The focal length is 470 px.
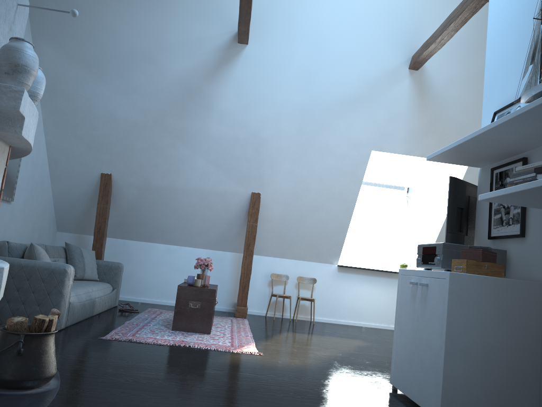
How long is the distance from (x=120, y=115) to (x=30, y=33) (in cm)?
142

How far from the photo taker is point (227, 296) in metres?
7.60

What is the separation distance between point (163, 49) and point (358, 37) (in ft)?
7.96

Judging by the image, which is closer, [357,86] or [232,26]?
[232,26]

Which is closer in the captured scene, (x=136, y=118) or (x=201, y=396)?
(x=201, y=396)

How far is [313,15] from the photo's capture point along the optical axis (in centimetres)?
564

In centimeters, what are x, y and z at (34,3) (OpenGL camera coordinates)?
(-282, 238, -560)

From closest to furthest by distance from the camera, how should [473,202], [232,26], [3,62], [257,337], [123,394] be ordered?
[3,62]
[123,394]
[473,202]
[257,337]
[232,26]

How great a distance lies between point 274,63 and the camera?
597 centimetres

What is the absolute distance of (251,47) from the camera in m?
5.86

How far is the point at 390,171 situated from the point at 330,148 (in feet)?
5.59

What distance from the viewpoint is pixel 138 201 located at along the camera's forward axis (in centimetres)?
715

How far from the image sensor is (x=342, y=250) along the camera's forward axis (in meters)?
8.05

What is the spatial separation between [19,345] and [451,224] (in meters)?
3.16

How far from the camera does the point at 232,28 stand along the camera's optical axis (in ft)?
18.8

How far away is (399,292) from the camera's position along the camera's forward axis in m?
3.67

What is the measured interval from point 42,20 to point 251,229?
152 inches

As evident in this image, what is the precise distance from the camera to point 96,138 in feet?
21.5

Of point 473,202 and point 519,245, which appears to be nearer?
point 519,245

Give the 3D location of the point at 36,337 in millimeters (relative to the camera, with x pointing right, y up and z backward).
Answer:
(-1322, -754, -2649)

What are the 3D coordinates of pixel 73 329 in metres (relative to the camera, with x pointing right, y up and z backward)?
(-1.89, -1.21, -4.49)

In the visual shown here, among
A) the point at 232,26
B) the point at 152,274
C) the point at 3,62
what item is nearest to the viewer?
the point at 3,62

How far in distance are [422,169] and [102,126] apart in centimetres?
482
